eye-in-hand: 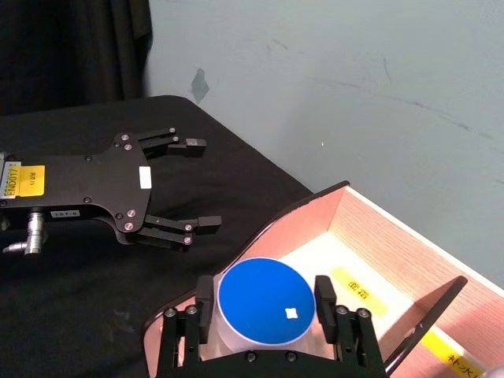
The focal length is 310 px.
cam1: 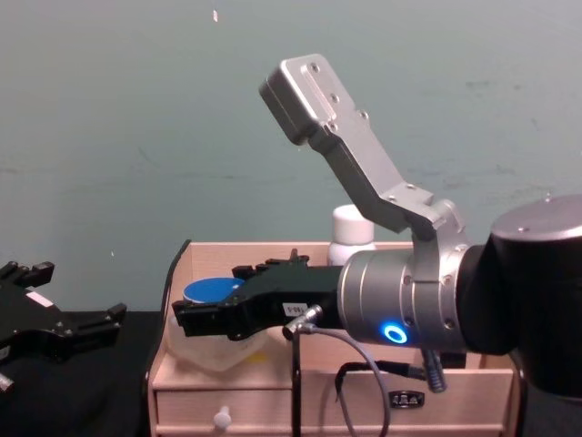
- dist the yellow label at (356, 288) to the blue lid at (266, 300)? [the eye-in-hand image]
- 13.3 cm
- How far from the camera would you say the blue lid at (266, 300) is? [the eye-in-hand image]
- 14.4 cm
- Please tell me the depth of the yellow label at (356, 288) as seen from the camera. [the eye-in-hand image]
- 24.8 cm
